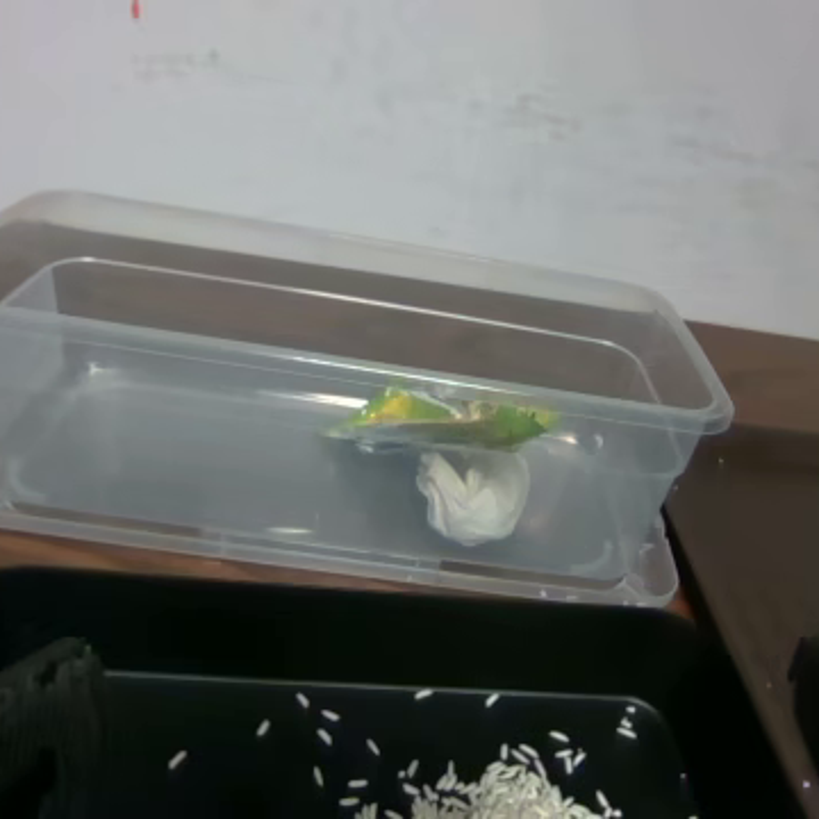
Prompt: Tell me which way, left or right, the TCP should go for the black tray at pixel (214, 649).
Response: Left

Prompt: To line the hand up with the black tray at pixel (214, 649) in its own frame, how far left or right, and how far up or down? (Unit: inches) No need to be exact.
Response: 3 inches left / 5 inches down

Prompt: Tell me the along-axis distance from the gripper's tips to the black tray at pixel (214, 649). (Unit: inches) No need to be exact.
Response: 5 inches

